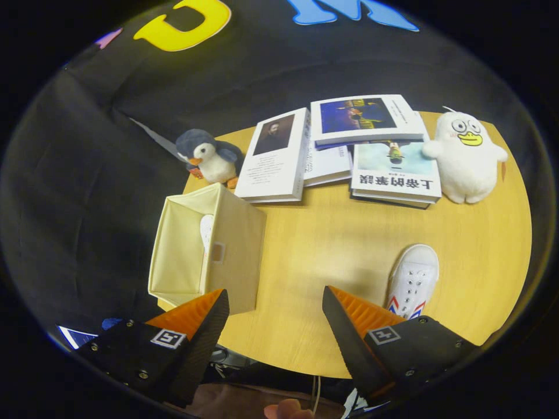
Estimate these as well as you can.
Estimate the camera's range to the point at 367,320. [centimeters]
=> ~8.1 centimeters
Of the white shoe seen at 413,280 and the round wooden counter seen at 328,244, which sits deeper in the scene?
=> the round wooden counter
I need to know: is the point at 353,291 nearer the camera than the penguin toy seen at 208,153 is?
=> yes
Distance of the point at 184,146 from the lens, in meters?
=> ~0.397 meters
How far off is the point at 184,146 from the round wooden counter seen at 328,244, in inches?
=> ~16.6 inches
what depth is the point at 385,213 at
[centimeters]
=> ~34.0 centimeters
